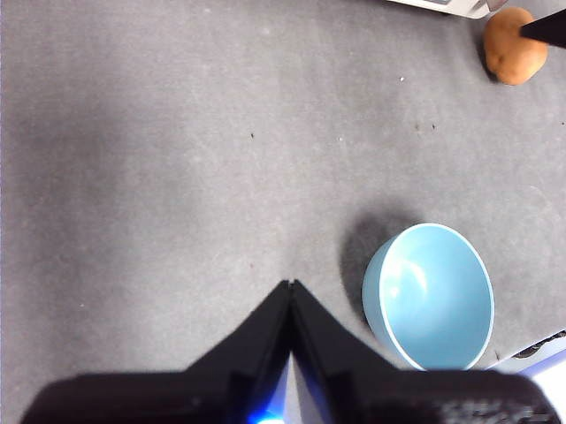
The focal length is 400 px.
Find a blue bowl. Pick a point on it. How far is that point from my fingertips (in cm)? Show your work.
Where the fingertips would meet: at (292, 308), depth ≈ 12.3 cm
Blue bowl: at (427, 295), depth ≈ 37.5 cm
Ahead = object depth - fingertip depth = 37.5 - 12.3 = 25.2 cm
Right of the fingertips ≈ 12.7 cm
Down from the fingertips ≈ 4.8 cm
Straight-line distance = √(ahead² + right² + down²) = √(25.2² + 12.7² + 4.8²) = 28.6 cm
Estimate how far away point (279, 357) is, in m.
0.10
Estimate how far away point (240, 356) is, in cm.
8.4
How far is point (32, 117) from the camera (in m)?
0.27
